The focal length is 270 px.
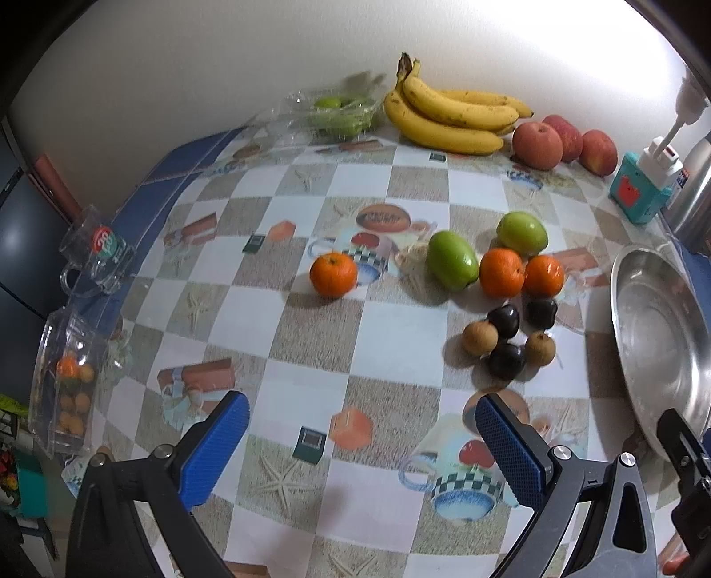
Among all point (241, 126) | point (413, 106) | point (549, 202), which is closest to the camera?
point (549, 202)

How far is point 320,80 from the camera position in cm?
34.9

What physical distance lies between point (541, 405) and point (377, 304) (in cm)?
15.3

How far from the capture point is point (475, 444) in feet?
0.523

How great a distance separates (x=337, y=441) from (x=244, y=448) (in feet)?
0.241

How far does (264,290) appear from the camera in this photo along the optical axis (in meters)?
0.236

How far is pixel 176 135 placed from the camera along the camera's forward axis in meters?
0.449

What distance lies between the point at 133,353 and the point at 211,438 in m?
0.255

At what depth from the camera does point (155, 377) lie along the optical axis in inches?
8.22

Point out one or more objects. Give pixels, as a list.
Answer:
- steel bowl (657, 329)

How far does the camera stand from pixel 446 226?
24.5cm

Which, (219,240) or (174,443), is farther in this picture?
(219,240)

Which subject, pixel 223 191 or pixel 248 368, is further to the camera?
pixel 223 191

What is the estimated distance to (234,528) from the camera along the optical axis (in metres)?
0.144

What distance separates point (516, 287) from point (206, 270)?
29.4cm

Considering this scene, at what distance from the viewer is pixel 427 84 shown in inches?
12.65

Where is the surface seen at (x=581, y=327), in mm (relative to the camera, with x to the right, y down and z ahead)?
(196, 13, 183)

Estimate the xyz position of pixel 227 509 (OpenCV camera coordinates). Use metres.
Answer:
(-0.103, 0.152, 0.152)
